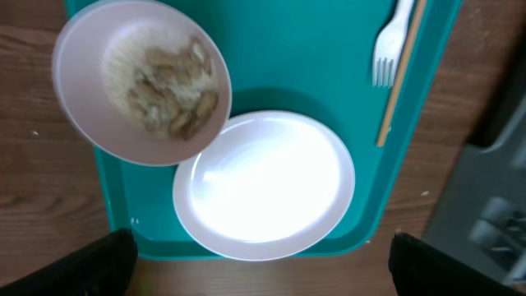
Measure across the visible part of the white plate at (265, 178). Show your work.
Actual size: about 18.6 cm
Edge pixels: (202, 246), (329, 130)
Size in pixels = sqrt((329 - 202)^2 + (246 - 130)^2) = 172 px
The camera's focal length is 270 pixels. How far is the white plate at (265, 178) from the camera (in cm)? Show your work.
Depth = focal length * actual size / size in pixels = 270 * 18.6 / 172 = 29.2 cm
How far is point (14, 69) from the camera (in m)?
0.216
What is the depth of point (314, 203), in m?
0.300
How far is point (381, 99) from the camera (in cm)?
26.3
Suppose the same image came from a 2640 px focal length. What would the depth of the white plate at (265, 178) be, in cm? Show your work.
Depth = focal length * actual size / size in pixels = 2640 * 18.6 / 172 = 285.5 cm
